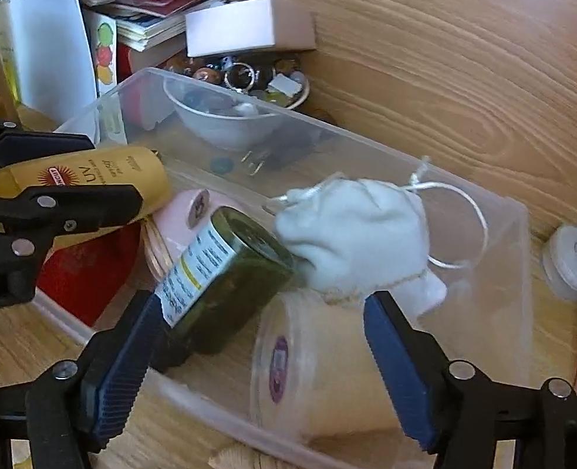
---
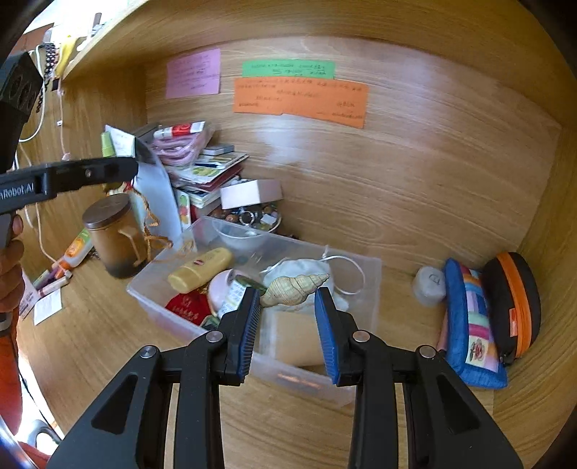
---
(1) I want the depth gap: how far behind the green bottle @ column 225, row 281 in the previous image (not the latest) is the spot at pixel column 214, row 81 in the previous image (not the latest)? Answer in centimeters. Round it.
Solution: 10
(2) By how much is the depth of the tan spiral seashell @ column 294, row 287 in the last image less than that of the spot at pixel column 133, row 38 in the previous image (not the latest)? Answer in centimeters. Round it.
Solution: 7
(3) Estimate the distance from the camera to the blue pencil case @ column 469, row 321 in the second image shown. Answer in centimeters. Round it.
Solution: 19
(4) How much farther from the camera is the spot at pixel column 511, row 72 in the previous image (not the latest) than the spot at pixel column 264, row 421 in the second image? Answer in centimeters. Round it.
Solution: 4
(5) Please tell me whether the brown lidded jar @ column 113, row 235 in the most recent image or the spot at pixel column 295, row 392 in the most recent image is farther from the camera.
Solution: brown lidded jar @ column 113, row 235 in the most recent image
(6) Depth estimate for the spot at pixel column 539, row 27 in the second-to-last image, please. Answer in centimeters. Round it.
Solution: 17
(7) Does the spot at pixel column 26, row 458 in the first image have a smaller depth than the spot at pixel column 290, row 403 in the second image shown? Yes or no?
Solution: Yes
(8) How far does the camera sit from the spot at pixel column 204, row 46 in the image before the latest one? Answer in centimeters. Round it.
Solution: 22
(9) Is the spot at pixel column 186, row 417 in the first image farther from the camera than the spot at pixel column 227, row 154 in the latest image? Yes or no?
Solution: No
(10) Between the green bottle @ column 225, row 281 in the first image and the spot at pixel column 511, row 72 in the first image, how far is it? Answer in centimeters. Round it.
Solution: 24
